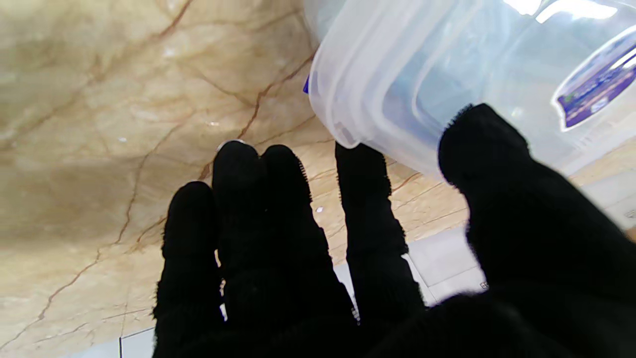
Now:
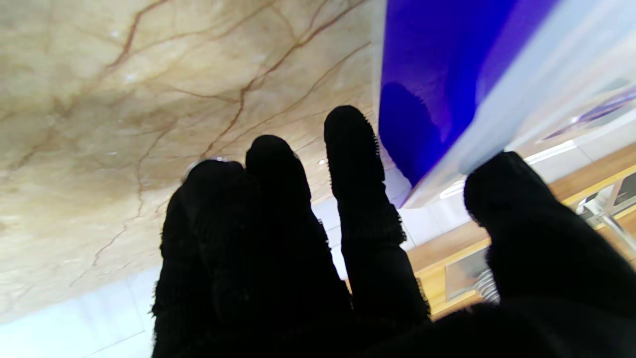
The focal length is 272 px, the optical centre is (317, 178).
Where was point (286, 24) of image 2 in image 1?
[306, 34]
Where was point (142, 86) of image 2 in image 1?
[176, 65]
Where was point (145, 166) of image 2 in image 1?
[148, 166]
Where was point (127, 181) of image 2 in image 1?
[124, 183]
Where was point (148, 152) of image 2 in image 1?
[156, 147]
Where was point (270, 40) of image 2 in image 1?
[291, 47]
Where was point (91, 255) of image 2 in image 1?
[44, 296]
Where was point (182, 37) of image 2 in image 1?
[222, 23]
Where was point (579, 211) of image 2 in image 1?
hidden
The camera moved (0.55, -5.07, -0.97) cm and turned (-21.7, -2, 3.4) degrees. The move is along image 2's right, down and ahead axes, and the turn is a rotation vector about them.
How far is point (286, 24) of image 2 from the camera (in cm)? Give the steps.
Same point in image 1: (306, 34)
Lens distortion: small
Without the rotation = (306, 34) rotated by (21.7, 2, -3.4) degrees = (298, -140)
Shift in y = -140 − 24 = -164 px
Pixels from centre = -140 − 178 = -318 px
Depth = (focal length × move down − pixels from centre × move ahead) ÷ shift = (272 × (-5.07) − (-318) × (-0.97)) ÷ (-164) = (-1379.04 − 308.46) ÷ (-164) = -1687.5 ÷ (-164) = 10.3 cm
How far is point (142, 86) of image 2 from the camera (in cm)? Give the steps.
Same point in image 1: (176, 65)
Lens distortion: small
Without the rotation = (176, 65) rotated by (21.7, 2, -3.4) degrees = (140, -70)
Shift in y = -70 − 86 = -156 px
Pixels from centre = -70 − 178 = -248 px
Depth = (focal length × move down − pixels from centre × move ahead) ÷ shift = (272 × (-5.07) − (-248) × (-0.97)) ÷ (-156) = (-1379.04 − 240.56) ÷ (-156) = -1619.6 ÷ (-156) = 10.4 cm
